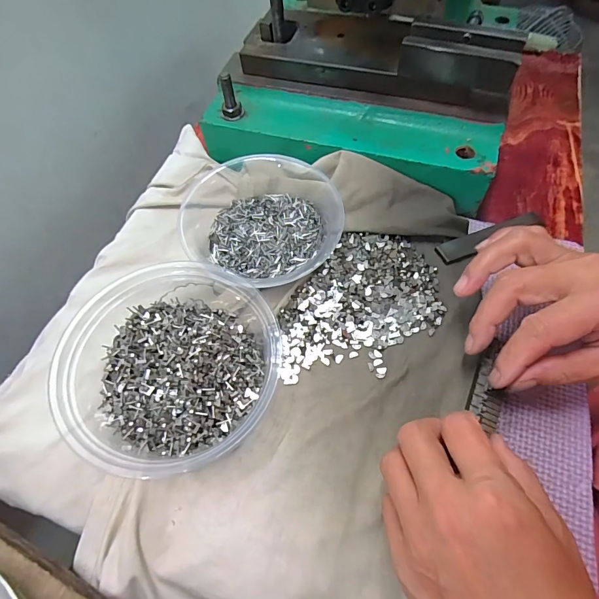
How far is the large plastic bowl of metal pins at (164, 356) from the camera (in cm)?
25.1
